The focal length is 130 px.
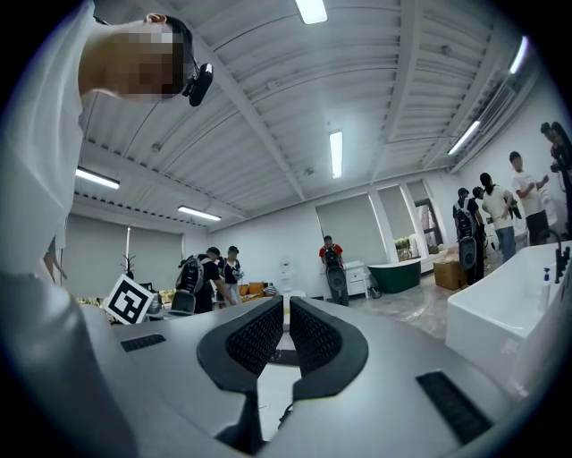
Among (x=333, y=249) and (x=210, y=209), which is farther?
(x=210, y=209)

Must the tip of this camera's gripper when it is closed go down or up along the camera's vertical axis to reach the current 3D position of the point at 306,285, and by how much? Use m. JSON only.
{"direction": "down", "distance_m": 1.391}

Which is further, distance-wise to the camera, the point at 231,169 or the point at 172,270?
the point at 172,270

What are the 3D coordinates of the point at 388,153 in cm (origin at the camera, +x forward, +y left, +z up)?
(223.7, -212.7, 159.2)

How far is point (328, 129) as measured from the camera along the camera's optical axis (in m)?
1.678

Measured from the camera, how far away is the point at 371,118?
58.40 inches

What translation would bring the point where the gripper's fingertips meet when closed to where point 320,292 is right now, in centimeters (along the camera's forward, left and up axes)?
(300.8, -82.4, -153.8)

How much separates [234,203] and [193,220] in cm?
172.9

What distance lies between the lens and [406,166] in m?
2.702

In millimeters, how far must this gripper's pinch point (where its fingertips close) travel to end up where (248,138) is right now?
2067

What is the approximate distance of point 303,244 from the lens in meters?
3.482

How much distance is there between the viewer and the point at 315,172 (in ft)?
8.847

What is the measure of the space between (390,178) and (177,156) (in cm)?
470.1

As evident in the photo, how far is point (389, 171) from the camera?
2.838 meters

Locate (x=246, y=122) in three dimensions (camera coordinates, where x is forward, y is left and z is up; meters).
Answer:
(1.392, 0.514, 1.321)

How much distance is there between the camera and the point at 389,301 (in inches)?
74.09

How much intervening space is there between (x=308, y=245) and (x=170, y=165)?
3344mm

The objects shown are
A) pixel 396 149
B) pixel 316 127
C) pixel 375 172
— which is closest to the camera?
pixel 316 127

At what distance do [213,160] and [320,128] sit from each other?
5.564 ft

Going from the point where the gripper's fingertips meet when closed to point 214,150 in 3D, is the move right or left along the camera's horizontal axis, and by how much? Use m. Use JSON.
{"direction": "left", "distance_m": 1.049}

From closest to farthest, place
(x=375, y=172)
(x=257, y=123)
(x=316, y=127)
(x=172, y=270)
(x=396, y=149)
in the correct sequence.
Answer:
1. (x=257, y=123)
2. (x=316, y=127)
3. (x=396, y=149)
4. (x=375, y=172)
5. (x=172, y=270)

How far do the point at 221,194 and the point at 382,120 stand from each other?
336.1cm

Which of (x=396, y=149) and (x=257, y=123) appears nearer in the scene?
(x=257, y=123)

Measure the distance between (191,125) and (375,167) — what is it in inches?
132.65

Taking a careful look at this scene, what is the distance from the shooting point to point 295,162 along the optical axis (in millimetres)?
2310

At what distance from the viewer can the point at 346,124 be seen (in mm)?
1608

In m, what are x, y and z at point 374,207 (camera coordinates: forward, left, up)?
(3.096, -2.220, 0.559)
